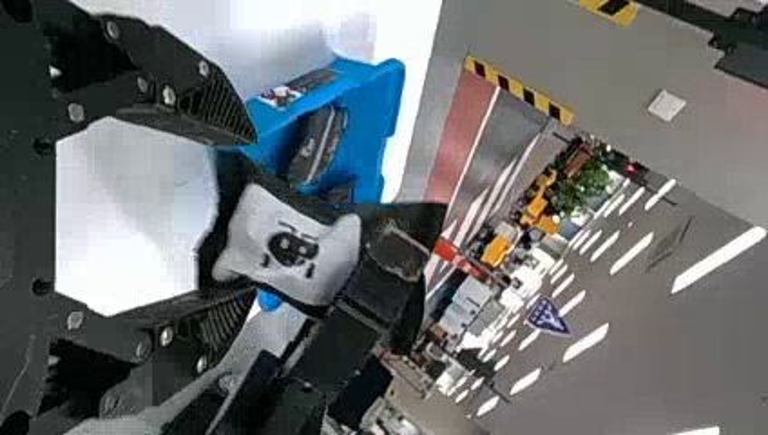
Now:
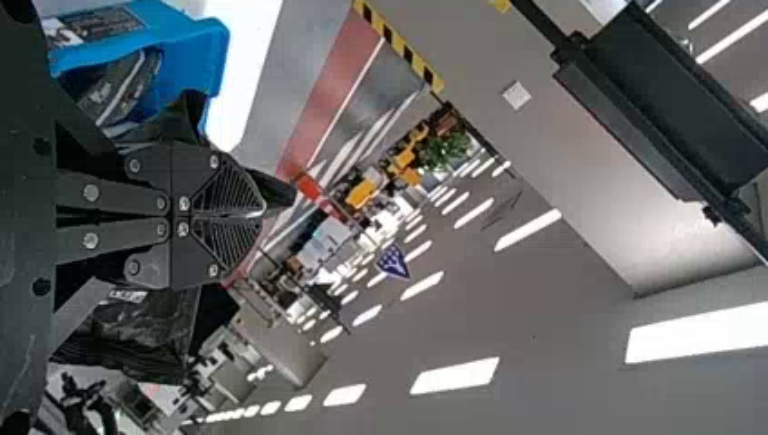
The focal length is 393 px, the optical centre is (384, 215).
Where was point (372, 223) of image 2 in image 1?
[512, 281]
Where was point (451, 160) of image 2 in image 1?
[590, 200]
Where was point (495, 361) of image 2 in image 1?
[715, 431]
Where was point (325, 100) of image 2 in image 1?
[448, 164]
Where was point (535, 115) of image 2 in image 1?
[694, 121]
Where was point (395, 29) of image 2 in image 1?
[510, 77]
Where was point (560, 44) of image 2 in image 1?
[720, 29]
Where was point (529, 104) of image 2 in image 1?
[685, 111]
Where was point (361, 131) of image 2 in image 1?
[486, 187]
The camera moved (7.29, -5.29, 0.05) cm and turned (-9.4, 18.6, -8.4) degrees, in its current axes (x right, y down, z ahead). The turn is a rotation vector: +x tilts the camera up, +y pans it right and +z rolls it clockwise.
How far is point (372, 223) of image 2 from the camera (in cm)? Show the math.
Match in image 1: (512, 281)
Lens distortion: small
Corrected for the turn = (512, 281) rotated by (9.4, -18.6, 8.4) degrees = (374, 222)
Disparity in x = 374 - 372 = 2 px, too small to triangulate
Estimated depth ≈ 943.5 cm
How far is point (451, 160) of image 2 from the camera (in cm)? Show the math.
Match in image 1: (590, 200)
Lens distortion: small
Corrected for the turn = (590, 200) rotated by (9.4, -18.6, 8.4) degrees = (453, 158)
Disparity in x = 453 - 451 = 2 px, too small to triangulate
Estimated depth ≈ 1018.6 cm
